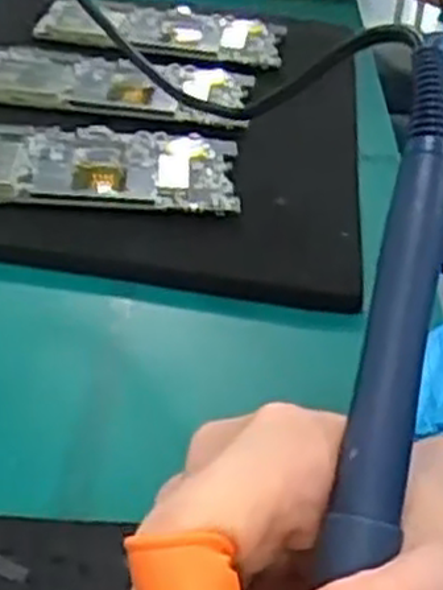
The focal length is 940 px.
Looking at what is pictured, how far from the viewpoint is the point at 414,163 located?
0.218 metres

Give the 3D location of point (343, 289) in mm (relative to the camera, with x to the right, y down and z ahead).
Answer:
(53, -2, 409)

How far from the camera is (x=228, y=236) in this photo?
1.413 feet

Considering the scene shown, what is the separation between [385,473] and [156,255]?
9.25 inches

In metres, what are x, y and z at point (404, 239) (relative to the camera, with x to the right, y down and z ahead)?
(0.042, -0.013, 0.215)

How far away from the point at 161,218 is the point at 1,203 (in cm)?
7.3

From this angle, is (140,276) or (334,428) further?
(140,276)

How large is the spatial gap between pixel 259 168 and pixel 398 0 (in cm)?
36.5

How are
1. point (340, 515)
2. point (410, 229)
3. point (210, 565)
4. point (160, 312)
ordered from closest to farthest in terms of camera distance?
point (210, 565) → point (340, 515) → point (410, 229) → point (160, 312)

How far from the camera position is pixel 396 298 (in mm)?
211

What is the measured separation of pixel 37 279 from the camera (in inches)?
16.17

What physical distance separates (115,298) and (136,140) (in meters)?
0.112

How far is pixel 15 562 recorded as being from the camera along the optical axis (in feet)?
0.914

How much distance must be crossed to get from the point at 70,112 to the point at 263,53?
153 mm

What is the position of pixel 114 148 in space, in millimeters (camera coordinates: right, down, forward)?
(-54, -73, 473)

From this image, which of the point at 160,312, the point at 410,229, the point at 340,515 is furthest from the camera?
the point at 160,312

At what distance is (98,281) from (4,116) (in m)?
0.135

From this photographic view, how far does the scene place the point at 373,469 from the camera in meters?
0.194

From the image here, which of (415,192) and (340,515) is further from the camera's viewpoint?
(415,192)

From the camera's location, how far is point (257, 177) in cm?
46.5

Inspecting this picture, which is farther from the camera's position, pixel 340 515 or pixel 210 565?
pixel 340 515

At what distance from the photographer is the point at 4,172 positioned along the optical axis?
1.454 ft

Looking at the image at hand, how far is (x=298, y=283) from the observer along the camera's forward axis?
408mm
